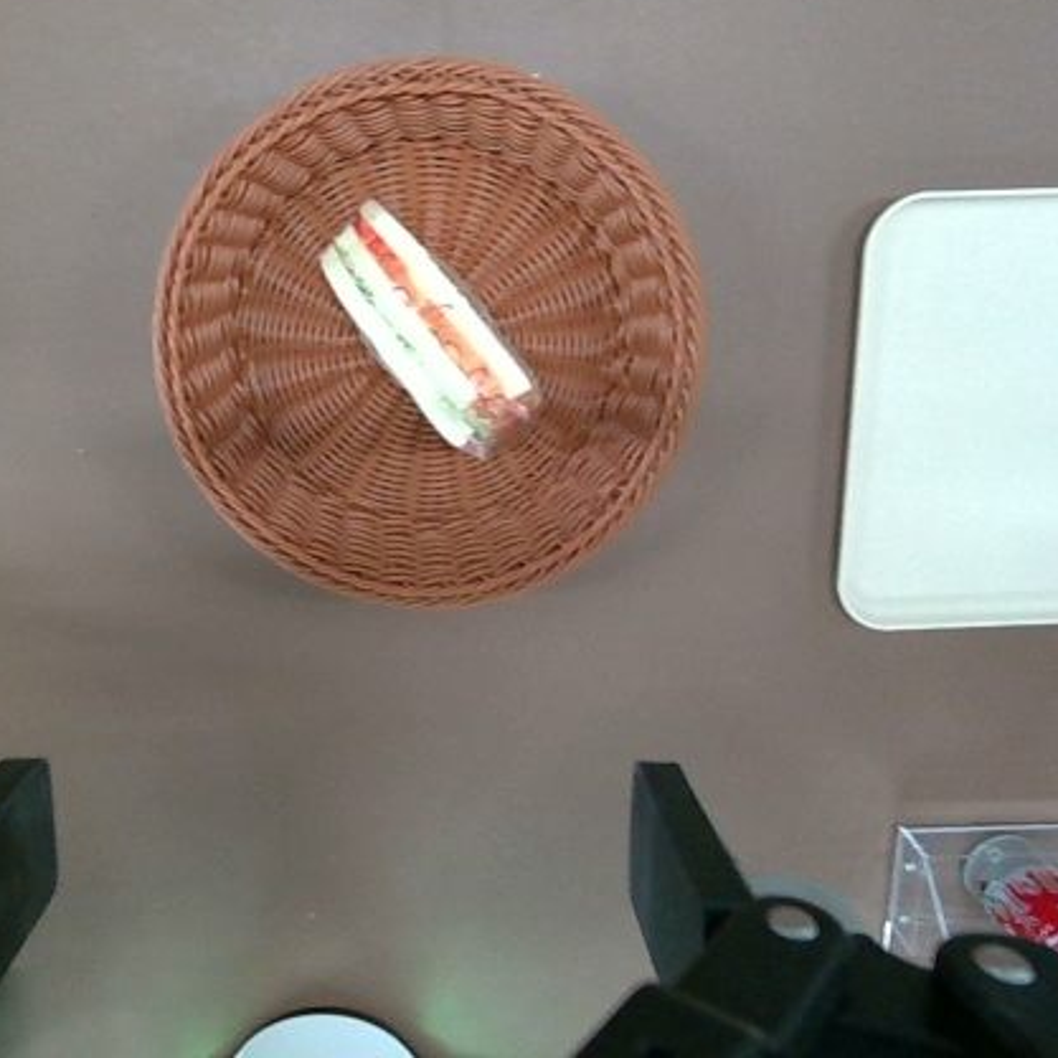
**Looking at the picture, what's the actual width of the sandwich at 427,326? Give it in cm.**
~5.3 cm.

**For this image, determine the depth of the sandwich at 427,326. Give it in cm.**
~48.5 cm.

